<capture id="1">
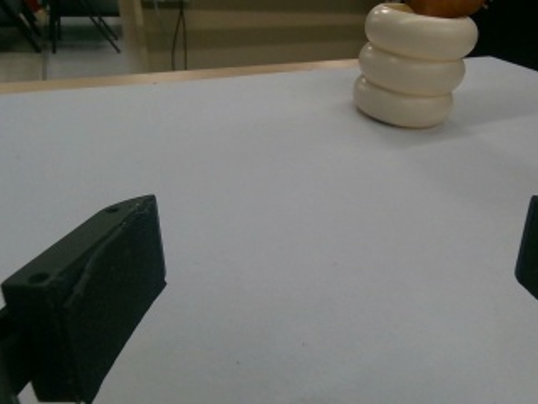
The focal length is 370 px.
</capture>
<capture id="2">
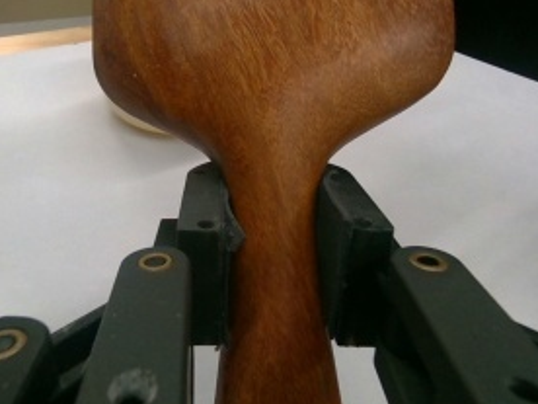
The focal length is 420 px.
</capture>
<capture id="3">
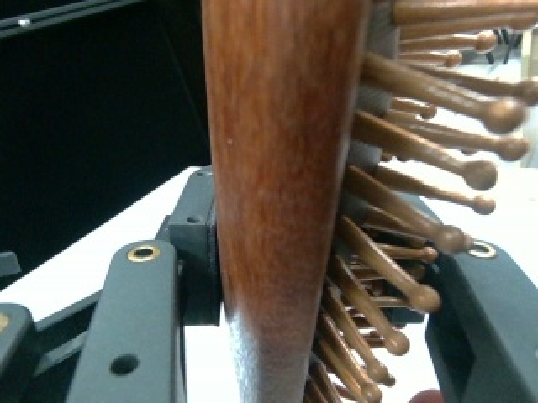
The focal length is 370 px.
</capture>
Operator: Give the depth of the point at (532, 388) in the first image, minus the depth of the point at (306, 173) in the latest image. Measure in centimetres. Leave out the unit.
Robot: 9.2
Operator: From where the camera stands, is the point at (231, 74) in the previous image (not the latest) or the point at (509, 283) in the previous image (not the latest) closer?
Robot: point at (231, 74) in the previous image (not the latest)
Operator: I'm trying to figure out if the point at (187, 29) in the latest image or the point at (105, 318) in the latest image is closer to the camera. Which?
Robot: point at (105, 318) in the latest image
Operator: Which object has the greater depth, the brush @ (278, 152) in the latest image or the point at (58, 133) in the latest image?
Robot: point at (58, 133) in the latest image
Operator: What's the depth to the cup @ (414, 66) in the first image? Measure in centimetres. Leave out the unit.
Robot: 31.8
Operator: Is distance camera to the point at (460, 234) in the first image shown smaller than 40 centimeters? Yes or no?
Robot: yes
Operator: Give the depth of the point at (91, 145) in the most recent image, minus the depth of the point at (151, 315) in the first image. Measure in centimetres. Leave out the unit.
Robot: 100.5
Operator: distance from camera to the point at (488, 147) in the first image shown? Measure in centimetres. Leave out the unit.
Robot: 33.0
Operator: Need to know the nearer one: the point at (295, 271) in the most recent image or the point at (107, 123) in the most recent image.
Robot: point at (295, 271) in the most recent image
